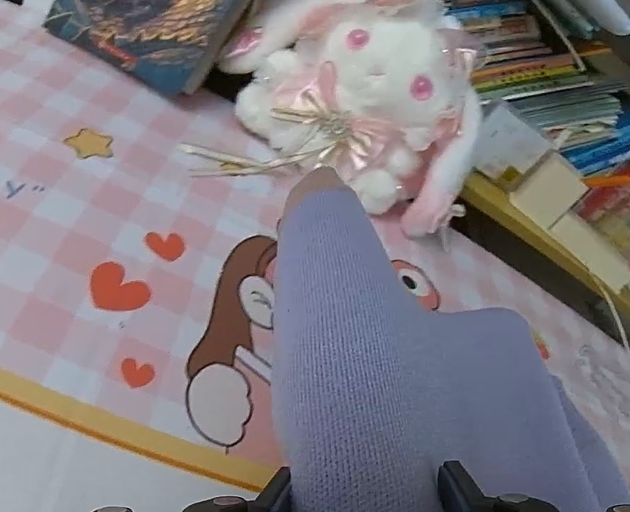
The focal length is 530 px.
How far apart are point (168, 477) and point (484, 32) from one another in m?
0.49

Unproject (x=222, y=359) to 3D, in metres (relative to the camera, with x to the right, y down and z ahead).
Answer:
(-0.048, 0.052, 0.264)

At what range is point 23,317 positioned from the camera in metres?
0.22

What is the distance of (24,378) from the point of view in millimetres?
201

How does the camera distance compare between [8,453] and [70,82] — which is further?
[70,82]

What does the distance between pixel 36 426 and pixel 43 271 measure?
0.09 m

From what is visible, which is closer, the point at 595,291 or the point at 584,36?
the point at 584,36

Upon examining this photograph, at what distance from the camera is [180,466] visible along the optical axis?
8.26 inches

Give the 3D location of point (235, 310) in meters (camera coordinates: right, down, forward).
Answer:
(-0.045, 0.030, 0.292)

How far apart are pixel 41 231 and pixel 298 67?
0.767 feet

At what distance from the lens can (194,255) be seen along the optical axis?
1.007ft

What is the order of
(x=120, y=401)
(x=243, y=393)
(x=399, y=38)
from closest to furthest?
(x=120, y=401)
(x=243, y=393)
(x=399, y=38)

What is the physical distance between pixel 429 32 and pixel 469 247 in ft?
0.74

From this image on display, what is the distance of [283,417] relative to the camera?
14.3 cm

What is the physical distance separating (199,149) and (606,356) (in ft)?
1.55

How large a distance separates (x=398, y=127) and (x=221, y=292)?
0.631 feet

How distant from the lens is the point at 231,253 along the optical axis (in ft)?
1.06

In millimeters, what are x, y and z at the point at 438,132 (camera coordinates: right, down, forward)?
(93, -98, 394)

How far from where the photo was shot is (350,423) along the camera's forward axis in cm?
13.1

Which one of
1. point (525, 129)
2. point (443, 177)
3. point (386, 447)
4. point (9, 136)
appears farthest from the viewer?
point (525, 129)

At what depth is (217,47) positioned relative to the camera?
40.3 cm

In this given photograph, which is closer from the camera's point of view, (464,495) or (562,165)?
(464,495)

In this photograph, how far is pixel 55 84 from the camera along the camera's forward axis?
1.171 ft
